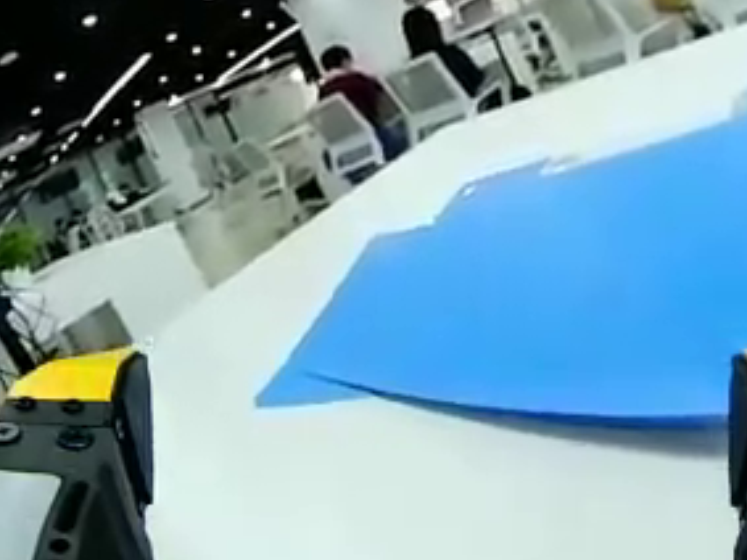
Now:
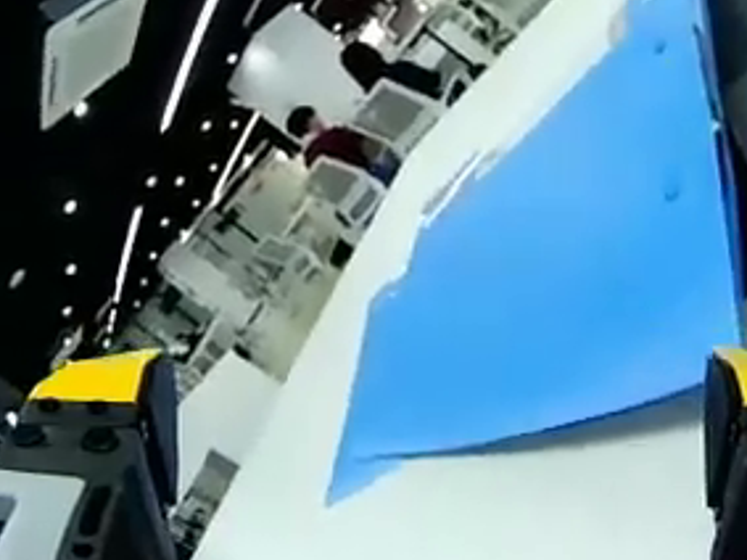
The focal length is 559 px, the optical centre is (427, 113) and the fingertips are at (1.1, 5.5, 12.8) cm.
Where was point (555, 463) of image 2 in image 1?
[554, 450]
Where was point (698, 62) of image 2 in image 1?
out of view
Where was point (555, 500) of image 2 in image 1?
[547, 481]
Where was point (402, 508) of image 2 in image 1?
[356, 439]
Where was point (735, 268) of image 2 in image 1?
out of view
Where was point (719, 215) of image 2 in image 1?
out of view
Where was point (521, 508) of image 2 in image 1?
[503, 479]
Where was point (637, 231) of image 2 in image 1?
[709, 276]
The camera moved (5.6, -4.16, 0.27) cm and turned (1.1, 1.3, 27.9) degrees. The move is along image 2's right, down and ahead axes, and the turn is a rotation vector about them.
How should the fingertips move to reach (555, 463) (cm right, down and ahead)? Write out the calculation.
Same point in image 1: (554, 450)
Lens distortion: too large to triangulate
Depth by eye ≈ 19.5 cm
Right of the camera ≈ 5.3 cm
Down from the camera ≈ 14.6 cm
From the fingertips = (right, down, depth) − fingertips = (5.3, 14.6, 19.5) − (1.1, 5.5, 12.8) = (4.2, 9.1, 6.7) cm
Between the fingers? no
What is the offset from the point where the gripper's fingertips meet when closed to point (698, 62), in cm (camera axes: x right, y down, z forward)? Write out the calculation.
Same point in image 1: out of view, so can't triangulate
Depth by eye ≈ 22.9 cm
Right of the camera ≈ 12.1 cm
Down from the camera ≈ -2.3 cm
From the fingertips = (right, down, depth) − fingertips = (12.1, -2.3, 22.9) − (1.1, 5.5, 12.8) = (11.0, -7.8, 10.1) cm
Between the fingers? no
